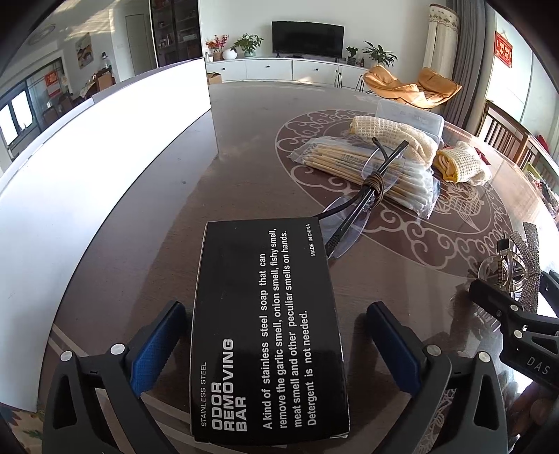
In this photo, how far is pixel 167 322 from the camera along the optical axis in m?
0.089

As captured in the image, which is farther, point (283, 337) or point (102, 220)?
point (102, 220)

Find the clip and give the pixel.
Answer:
[517, 265]

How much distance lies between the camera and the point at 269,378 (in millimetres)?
67

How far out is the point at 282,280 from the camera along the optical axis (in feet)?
0.299

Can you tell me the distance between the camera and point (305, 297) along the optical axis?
86 mm

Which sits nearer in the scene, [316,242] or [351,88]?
[316,242]

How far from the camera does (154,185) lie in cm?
18.6

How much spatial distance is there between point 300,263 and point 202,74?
341mm

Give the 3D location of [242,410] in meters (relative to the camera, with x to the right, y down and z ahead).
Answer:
(-0.011, 0.059, 0.058)

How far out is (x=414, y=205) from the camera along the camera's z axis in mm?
154

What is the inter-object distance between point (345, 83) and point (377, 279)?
2778 mm

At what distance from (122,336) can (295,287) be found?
0.371 feet

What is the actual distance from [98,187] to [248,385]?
198 millimetres

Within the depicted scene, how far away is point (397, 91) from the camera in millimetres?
1185

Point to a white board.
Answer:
(87, 175)

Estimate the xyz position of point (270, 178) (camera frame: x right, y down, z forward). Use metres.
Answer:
(-0.004, -0.055, 0.185)

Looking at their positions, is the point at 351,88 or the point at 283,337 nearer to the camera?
the point at 283,337

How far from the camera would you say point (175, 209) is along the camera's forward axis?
16.4 cm
